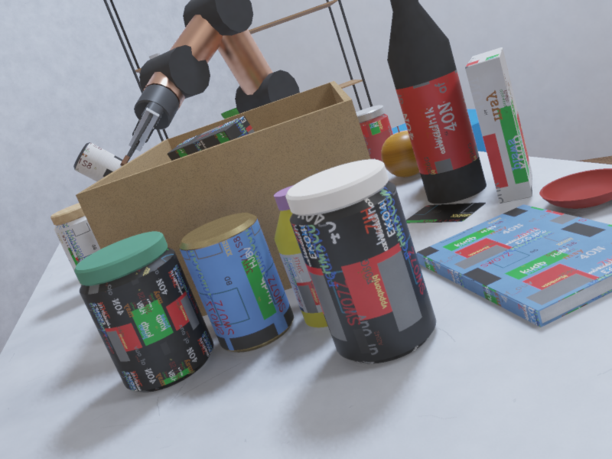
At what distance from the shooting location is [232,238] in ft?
1.647

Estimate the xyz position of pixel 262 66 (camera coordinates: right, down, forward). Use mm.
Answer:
(-89, -332, 1208)

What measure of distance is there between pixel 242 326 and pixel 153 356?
8.0 cm

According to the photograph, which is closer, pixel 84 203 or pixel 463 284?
pixel 463 284

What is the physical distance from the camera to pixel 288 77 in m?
1.241

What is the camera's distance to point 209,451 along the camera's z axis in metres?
0.406

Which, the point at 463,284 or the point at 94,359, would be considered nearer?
the point at 463,284

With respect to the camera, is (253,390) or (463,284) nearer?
(253,390)

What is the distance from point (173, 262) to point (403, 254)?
210 millimetres

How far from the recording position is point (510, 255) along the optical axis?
0.506 metres

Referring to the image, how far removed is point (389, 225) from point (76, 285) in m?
0.724

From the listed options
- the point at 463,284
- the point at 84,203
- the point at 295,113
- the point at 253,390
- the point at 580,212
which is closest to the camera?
the point at 253,390

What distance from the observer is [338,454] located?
358mm

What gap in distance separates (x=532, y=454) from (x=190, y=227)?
1.356ft

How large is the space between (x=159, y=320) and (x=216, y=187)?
16.6 cm

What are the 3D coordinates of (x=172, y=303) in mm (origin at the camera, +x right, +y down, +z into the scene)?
(-114, 63, 509)

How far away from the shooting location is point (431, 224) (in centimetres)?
68.5

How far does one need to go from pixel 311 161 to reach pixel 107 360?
29.9cm

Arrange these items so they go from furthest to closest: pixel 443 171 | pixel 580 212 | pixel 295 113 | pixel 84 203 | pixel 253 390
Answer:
pixel 295 113 > pixel 443 171 > pixel 84 203 > pixel 580 212 > pixel 253 390

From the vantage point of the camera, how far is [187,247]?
51.1cm

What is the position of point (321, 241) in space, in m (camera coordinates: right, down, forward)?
(0.011, 0.008, 0.411)

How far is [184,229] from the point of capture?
625 millimetres

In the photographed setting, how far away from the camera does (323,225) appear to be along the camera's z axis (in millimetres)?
406
